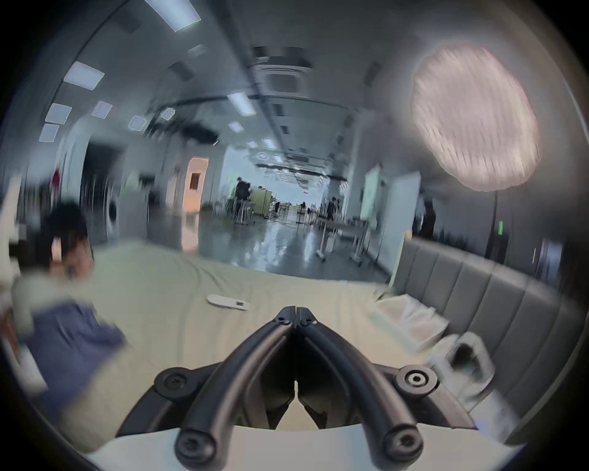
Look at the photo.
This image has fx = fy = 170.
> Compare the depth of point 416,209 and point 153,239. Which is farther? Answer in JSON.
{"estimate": "point 153,239"}
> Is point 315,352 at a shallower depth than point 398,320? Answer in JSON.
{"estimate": true}
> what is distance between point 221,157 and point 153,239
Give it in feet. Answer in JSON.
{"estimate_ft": 16.4}
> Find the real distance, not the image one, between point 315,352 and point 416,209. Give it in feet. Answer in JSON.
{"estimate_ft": 9.5}
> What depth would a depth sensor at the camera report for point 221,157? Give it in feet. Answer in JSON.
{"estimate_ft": 20.8}
